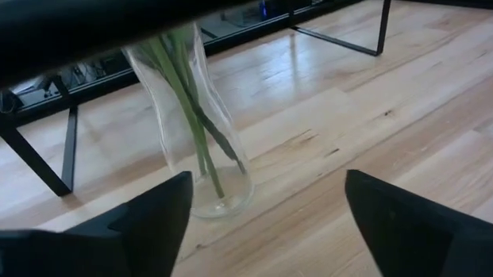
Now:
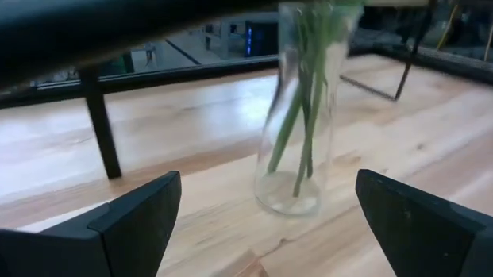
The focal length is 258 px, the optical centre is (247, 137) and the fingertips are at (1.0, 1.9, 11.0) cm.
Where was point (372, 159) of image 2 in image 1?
[325, 139]
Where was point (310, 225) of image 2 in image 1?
[233, 224]
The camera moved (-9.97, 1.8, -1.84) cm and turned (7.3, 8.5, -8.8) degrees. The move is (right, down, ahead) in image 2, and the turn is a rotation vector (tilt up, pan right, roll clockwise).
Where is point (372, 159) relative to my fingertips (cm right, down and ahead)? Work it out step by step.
In image 1: (325, 139)
Lens distortion: small
Corrected for the turn = (325, 139) rotated by (-7.3, -8.5, 8.8) degrees = (282, 180)
Parallax in x = 282 - 372 = -90 px
Pixels from centre = 282 - 247 = 35 px
Depth = (focal length × move right - pixels from centre × move ahead) / parallax = (258 × (-9.97) - 35 × (-1.84)) / (-90) = (-2572.26 - (-64.4)) / (-90) = -2507.86 / (-90) = 27.9 cm
Right of the camera = (x - centre x) × depth / focal length = (372 - 247) × 27.9 / 258 = 13.5 cm
Down from the camera = (y - centre y) × depth / focal length = (159 - 137) × 27.9 / 258 = 2.4 cm
From the fingertips = (right, down, depth) - fingertips = (13.5, 2.4, 27.9) - (1.0, 1.9, 11.0) = (12.5, 0.5, 16.9) cm
If I closed now, would that point be between the fingertips? no
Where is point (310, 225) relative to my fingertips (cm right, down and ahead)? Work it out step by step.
In image 1: (233, 224)
Lens distortion: small
Corrected for the turn = (233, 224) rotated by (-7.3, -8.5, 8.8) degrees = (175, 258)
Parallax in x = 175 - 310 = -135 px
Pixels from centre = 175 - 247 = -72 px
Depth = (focal length × move right - pixels from centre × move ahead) / parallax = (258 × (-9.97) - (-72) × (-1.84)) / (-135) = (-2572.26 - 132.48) / (-135) = -2704.74 / (-135) = 20.0 cm
Right of the camera = (x - centre x) × depth / focal length = (310 - 247) × 20.0 / 258 = 4.9 cm
Down from the camera = (y - centre y) × depth / focal length = (225 - 137) × 20.0 / 258 = 6.8 cm
From the fingertips = (right, down, depth) - fingertips = (4.9, 6.8, 20.0) - (1.0, 1.9, 11.0) = (3.9, 4.9, 9.0) cm
If I closed now, would that point be between the fingertips? no
